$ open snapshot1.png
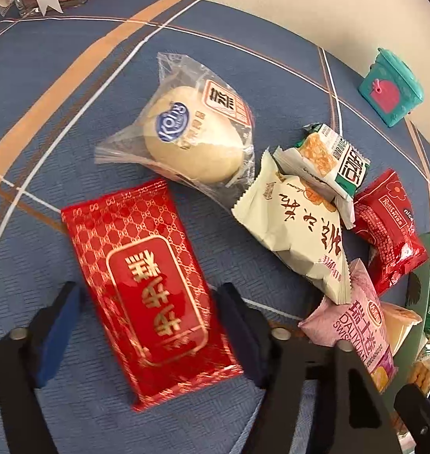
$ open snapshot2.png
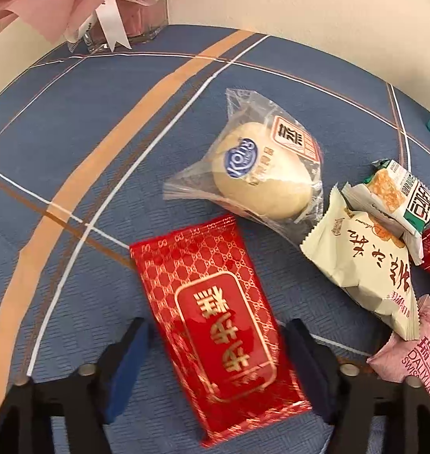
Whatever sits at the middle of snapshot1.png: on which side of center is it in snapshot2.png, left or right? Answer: right
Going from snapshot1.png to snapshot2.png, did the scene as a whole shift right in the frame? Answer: yes
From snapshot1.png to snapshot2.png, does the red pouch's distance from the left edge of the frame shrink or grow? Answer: grow
